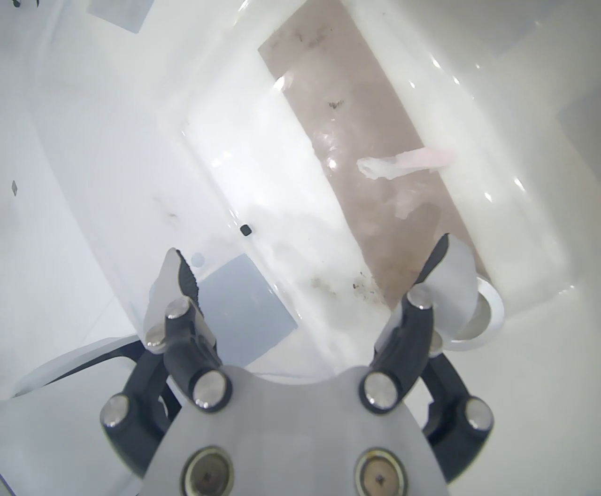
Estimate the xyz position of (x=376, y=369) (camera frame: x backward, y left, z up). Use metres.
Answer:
(-0.061, -0.021, -0.036)

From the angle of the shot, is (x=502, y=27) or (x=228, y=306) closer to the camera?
(x=502, y=27)

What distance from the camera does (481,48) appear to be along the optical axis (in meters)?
0.106

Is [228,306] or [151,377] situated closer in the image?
[151,377]

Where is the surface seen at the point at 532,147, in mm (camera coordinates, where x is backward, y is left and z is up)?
(-108, -120, 47)

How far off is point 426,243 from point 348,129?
8.5 cm

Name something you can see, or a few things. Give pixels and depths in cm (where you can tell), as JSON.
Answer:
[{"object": "white ring", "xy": [485, 323]}, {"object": "brown strip", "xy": [351, 93], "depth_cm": 13.5}]

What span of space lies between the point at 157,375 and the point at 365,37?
7.61 inches

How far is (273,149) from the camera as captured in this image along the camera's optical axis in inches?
6.37

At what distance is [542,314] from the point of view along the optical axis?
0.120 m

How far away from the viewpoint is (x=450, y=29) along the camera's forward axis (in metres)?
0.109

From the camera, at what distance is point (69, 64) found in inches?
9.32

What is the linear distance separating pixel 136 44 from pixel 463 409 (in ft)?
1.091

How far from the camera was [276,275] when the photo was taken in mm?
183

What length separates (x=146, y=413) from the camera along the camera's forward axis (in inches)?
2.49

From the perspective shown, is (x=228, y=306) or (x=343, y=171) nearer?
(x=343, y=171)

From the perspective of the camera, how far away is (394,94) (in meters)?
0.127

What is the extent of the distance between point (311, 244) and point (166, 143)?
0.162m
